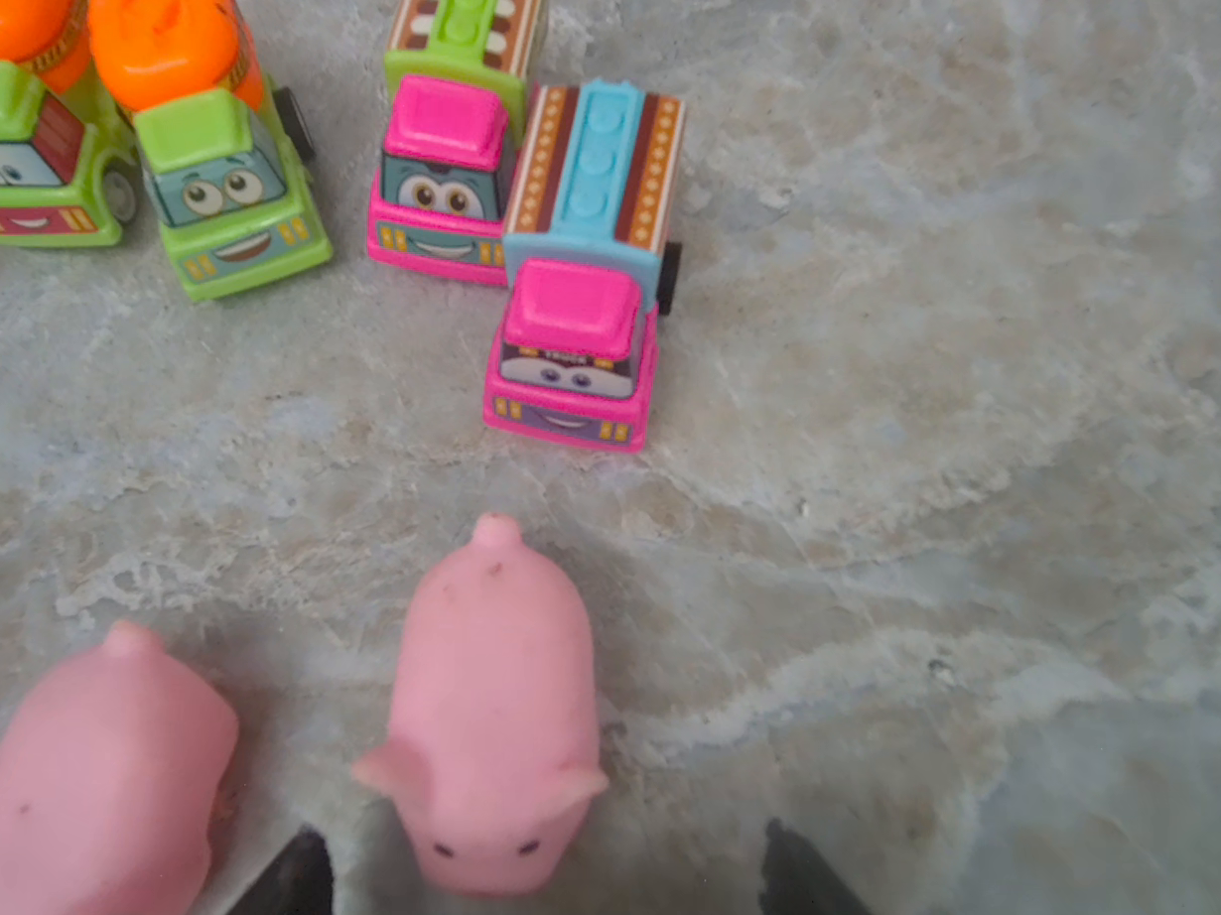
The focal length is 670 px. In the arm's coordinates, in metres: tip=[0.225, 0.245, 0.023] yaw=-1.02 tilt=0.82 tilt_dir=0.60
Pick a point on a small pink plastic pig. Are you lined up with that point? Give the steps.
Small pink plastic pig: at (65, 876)
Where the gripper would land if lowered vertically: (538, 870)
Error right in the picture ≈ -0.061 m
Error up in the picture ≈ 0.001 m
Picture right, in the arm's axes = (cos(yaw), sin(yaw)) = (cos(-1.02), sin(-1.02)) = (0.523, -0.852)
Picture up, in the arm's axes = (-sin(yaw), cos(yaw)) = (0.852, 0.523)
Move = error right × picture right + error up × picture up = -0.061 × (0.523, -0.852) + 0.001 × (0.852, 0.523) = (-0.031, 0.052) m
New position = tip + move = (0.225, 0.245) + (-0.031, 0.052) = (0.194, 0.297) m
Distance to move = √((-0.031)² + 0.052²) = 0.061 m
Lined up (within 0.02 m)? 0.061 ≥ 0.02, so no
